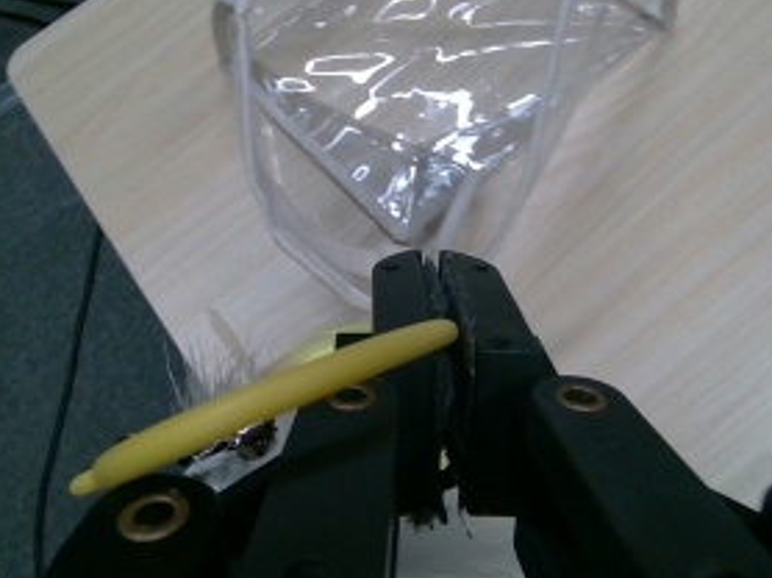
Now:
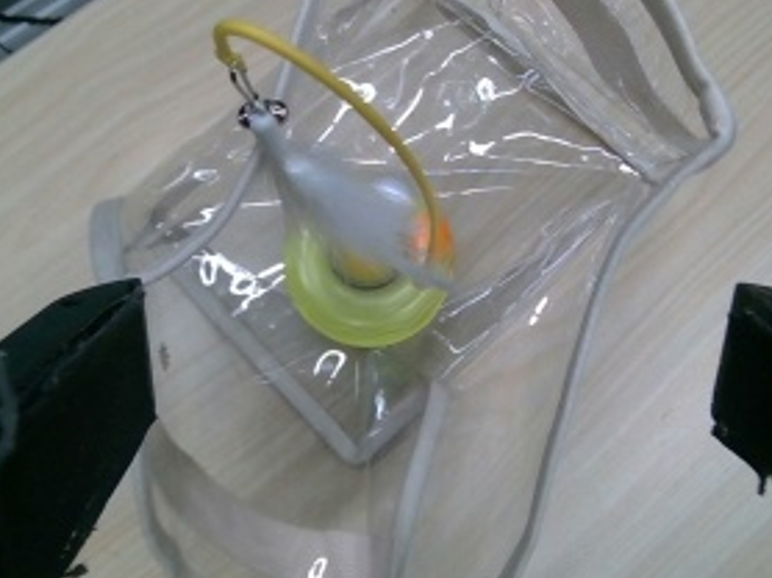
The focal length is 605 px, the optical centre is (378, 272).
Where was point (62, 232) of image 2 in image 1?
[180, 82]
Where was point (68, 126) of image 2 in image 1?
[186, 7]
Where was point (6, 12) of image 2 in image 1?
hidden
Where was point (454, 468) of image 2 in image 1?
[488, 249]
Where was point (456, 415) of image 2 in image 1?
[491, 209]
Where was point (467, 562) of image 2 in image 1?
hidden
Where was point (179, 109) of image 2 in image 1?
out of view
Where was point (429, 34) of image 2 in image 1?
out of view
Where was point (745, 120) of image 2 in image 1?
out of view
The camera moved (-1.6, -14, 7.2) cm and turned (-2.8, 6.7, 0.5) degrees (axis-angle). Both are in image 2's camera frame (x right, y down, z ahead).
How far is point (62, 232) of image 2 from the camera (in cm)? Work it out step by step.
In image 1: (180, 82)
Lens distortion: small
With the camera's turn undone = (180, 82) rotated by (2.8, -6.7, -0.5) degrees = (92, 41)
Shift in y = 41 − 232 = -191 px
Pixels from centre = 41 − 272 = -231 px
Depth = (focal length × move down − pixels from centre × move ahead) ÷ shift = (605 × (-14) − (-231) × 7.2) ÷ (-191) = (-8470 − (-1663.2)) ÷ (-191) = -6806.8 ÷ (-191) = 35.6 cm
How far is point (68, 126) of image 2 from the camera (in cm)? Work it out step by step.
In image 1: (186, 7)
Lens distortion: small
With the camera's turn undone = (186, 7) rotated by (2.8, -6.7, -0.5) degrees = (96, -40)
Shift in y = -40 − 126 = -166 px
Pixels from centre = -40 − 272 = -312 px
Depth = (focal length × move down − pixels from centre × move ahead) ÷ shift = (605 × (-14) − (-312) × 7.2) ÷ (-166) = (-8470 − (-2246.4)) ÷ (-166) = -6223.6 ÷ (-166) = 37.5 cm
